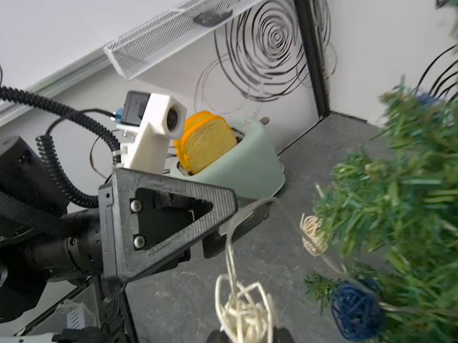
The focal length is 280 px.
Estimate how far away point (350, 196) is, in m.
0.174
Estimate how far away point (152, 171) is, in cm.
24.3
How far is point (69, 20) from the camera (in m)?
0.500
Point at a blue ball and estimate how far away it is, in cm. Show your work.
Location: (357, 312)
Endpoints: (334, 321), (377, 301)
Size in pixels = sqrt((377 - 334)**2 + (321 - 301)**2) = 47 px
Actual size ~ 2.6 cm
Distance from the camera = focal length * actual size / size in pixels = 280 * 2.6 / 47 = 15.5 cm
